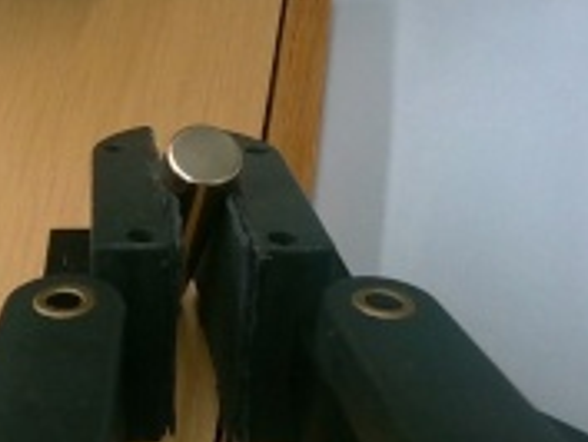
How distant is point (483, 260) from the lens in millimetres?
132

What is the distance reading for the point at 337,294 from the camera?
76mm

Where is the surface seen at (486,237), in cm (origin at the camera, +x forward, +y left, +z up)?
(13.4, -3.2, -0.3)

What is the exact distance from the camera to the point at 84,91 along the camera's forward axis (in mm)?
128

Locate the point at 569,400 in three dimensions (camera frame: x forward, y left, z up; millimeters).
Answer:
(116, -39, -26)

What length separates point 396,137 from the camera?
0.153m

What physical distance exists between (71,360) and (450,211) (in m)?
0.092

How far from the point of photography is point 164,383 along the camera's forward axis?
0.269 ft

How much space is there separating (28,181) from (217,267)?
0.043 m

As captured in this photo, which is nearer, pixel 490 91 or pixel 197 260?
pixel 197 260

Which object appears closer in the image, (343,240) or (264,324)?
(264,324)

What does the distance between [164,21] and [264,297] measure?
0.080 m

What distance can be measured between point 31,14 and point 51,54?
0.012 metres

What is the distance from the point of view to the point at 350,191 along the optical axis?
0.150 metres

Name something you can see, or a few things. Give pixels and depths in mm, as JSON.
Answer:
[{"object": "metal pin", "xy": [200, 161], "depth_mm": 93}]

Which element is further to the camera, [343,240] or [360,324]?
[343,240]

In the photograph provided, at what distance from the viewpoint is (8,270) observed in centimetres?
10.4

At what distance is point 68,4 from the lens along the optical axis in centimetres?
13.9
